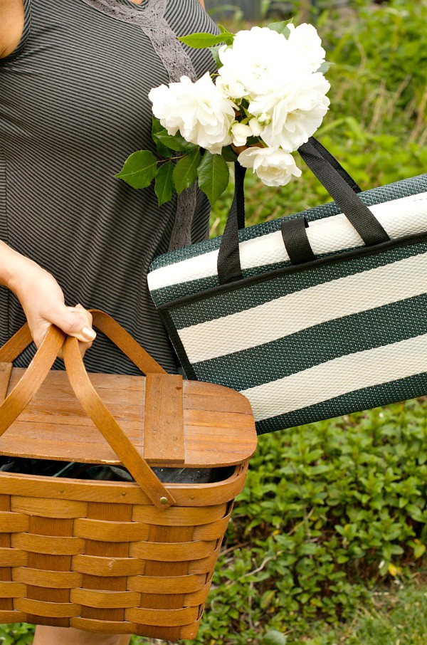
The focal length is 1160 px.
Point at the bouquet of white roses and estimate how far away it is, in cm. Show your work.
Location: (235, 112)
Opposite edges: (135, 186), (321, 48)
Size in the image = √((321 - 135)² + (186 - 48)²) = 232 px
True size ≈ 26.8 cm
Distance = focal length · true size / size in the image = 1160 · 26.8 / 232 = 134.0 cm
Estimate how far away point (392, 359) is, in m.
1.49
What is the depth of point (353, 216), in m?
1.39
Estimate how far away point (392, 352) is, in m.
1.49
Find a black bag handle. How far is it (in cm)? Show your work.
Location: (293, 240)
Opposite edges: (220, 245), (359, 188)
Size in the image = √((359 - 220)² + (245 - 188)²) = 150 px
True size ≈ 18.1 cm
Distance = focal length · true size / size in the image = 1160 · 18.1 / 150 = 140.0 cm
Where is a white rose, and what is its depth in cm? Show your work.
Location: (195, 112)
Opposite edges: (154, 88), (230, 137)
Size in the image = √((230 - 154)² + (137 - 88)²) = 90 px
True size ≈ 10.4 cm
Distance = focal length · true size / size in the image = 1160 · 10.4 / 90 = 134.0 cm
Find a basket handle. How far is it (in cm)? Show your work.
Location: (111, 427)
Opposite edges: (62, 349), (164, 508)
Size in the image = √((164 - 62)² + (508 - 349)²) = 189 px
True size ≈ 21.2 cm
Distance = focal length · true size / size in the image = 1160 · 21.2 / 189 = 130.1 cm
